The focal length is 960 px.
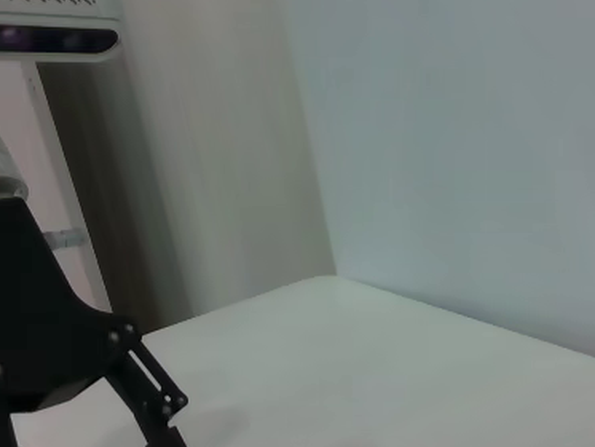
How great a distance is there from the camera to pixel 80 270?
6.182 ft

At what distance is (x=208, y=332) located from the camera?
2.771ft

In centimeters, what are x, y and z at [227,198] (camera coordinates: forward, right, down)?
(138.7, -10.0, -3.5)

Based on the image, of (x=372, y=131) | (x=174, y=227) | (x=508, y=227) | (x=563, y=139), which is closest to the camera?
(x=563, y=139)

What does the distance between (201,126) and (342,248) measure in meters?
0.56

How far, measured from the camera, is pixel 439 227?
74.2 cm

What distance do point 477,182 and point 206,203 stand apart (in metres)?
0.81

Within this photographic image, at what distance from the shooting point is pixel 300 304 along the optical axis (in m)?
0.86

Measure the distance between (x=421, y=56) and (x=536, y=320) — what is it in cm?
20.7

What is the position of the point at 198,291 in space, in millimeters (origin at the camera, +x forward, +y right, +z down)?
(1585, -161, 111)

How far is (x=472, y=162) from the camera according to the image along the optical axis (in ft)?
2.24

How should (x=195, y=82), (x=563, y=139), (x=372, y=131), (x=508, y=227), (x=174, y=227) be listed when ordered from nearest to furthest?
1. (x=563, y=139)
2. (x=508, y=227)
3. (x=372, y=131)
4. (x=195, y=82)
5. (x=174, y=227)

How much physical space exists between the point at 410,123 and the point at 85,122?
1.20 m

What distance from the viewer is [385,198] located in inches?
31.30

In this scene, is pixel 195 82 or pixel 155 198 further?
pixel 155 198

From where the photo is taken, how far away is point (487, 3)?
624 millimetres

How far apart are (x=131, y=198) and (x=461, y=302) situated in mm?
1076

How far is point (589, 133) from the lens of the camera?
581 millimetres

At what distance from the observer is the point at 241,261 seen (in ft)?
4.61

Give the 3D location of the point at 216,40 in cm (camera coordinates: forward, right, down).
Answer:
(127.6, -10.5, -23.7)

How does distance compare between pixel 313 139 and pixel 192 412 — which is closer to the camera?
pixel 192 412

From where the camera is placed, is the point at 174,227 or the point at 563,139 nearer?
the point at 563,139
